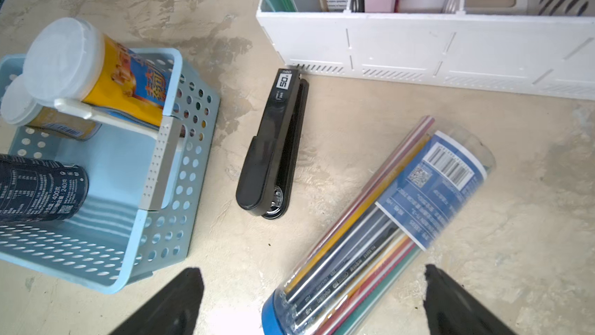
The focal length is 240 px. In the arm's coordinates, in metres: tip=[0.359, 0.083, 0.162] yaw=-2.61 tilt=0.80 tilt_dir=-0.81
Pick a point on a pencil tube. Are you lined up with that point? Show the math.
Pencil tube: at (379, 232)
Spot straight below the gripper: (340, 258)
Offset right in the image ~ 0.031 m
Offset up in the image ~ 0.018 m
Image right, in the arm's axes = (cos(yaw), sin(yaw)) = (cos(-2.61), sin(-2.61)) = (-0.862, -0.507)
Image up, in the arm's axes = (-sin(yaw), cos(yaw)) = (0.507, -0.862)
Move = offset right * image right + offset up * image up = 0.031 * (-0.862, -0.507) + 0.018 * (0.507, -0.862) = (-0.018, -0.031) m
New position = tip + move = (0.359, 0.083) + (-0.018, -0.031) = (0.341, 0.052) m
Distance to move = sqrt((-0.018)**2 + (-0.031)**2) = 0.036 m
Lined up (within 0.02 m)? 0.036 >= 0.02, so no
